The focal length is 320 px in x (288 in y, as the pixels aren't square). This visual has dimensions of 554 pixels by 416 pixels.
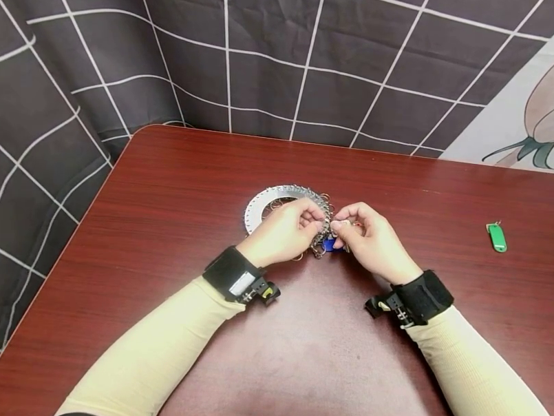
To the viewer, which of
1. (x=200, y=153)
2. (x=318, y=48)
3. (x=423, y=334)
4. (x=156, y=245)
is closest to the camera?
(x=423, y=334)

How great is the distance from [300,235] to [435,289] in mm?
184

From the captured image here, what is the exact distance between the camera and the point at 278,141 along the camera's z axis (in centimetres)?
66.5

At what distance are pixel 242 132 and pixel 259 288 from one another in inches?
14.93

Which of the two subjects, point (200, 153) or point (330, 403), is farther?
point (200, 153)

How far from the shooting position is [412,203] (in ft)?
1.897

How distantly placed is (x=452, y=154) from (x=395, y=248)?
0.332 m

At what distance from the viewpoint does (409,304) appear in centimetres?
39.4

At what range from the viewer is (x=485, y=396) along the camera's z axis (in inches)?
13.30

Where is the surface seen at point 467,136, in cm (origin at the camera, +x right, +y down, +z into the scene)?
(35.2, -14.7, 57.0)

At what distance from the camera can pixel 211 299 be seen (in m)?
0.391

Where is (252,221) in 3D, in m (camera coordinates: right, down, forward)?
(-0.039, 0.024, 0.532)

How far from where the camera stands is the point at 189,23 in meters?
0.475

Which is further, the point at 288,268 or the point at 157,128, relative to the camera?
the point at 157,128

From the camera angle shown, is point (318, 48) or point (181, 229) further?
point (181, 229)

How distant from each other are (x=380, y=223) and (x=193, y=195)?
1.064ft

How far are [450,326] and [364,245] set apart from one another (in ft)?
0.475

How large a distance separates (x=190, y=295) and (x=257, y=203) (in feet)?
0.705

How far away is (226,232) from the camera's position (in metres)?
0.540

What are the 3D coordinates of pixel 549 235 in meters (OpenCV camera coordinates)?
(0.481, 0.055, 0.536)

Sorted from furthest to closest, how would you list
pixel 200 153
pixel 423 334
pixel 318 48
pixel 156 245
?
pixel 200 153, pixel 156 245, pixel 318 48, pixel 423 334

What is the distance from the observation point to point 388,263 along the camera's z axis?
1.360ft

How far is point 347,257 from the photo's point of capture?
0.524 metres
